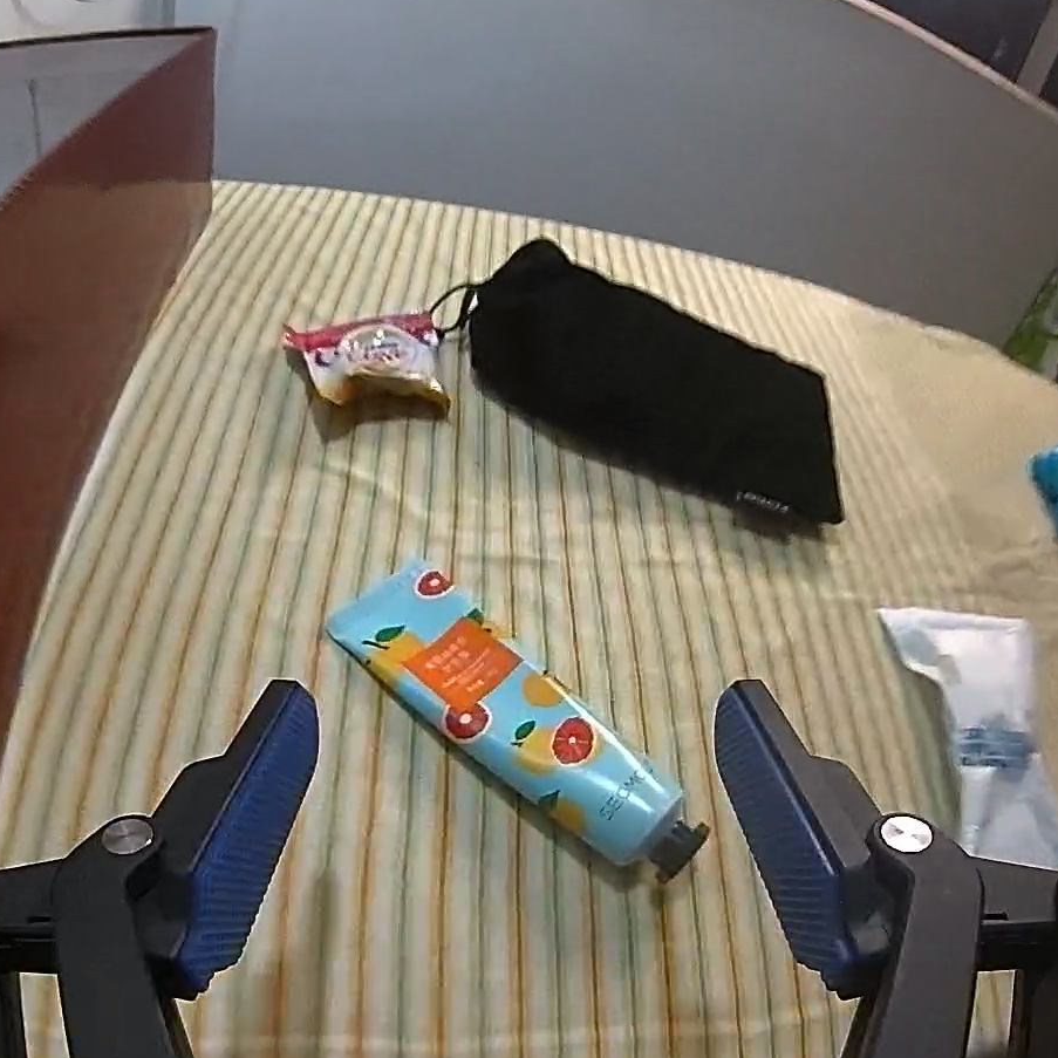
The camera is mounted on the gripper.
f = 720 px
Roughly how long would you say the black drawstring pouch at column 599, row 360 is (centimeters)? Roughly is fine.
17 cm.

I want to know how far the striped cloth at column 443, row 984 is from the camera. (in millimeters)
133 mm.

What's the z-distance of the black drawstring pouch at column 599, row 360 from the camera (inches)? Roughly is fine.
10 in.

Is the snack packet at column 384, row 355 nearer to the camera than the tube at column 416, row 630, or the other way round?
The tube.

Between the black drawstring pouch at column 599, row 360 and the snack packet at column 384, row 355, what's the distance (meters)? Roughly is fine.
0.08 m.

